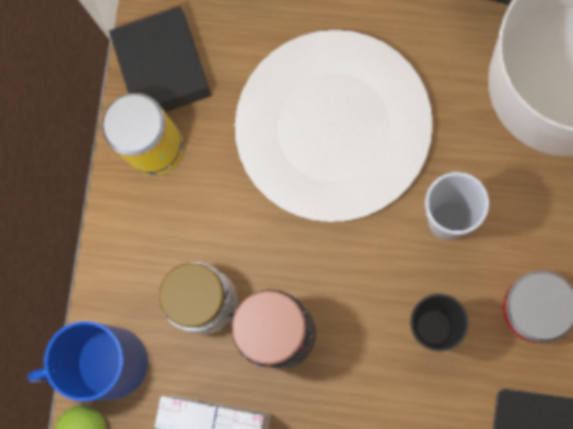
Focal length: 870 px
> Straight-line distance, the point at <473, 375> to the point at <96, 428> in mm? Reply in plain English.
approx 453 millimetres
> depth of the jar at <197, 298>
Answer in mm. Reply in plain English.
About 984 millimetres.
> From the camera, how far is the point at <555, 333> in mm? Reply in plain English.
Roughly 996 millimetres from the viewpoint.
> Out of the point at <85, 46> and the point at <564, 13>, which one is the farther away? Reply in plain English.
The point at <85, 46> is the farther one.
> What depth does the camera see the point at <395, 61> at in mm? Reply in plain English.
1099 millimetres from the camera.
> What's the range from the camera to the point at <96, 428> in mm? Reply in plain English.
Approximately 1018 millimetres.
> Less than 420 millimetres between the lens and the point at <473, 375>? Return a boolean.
False
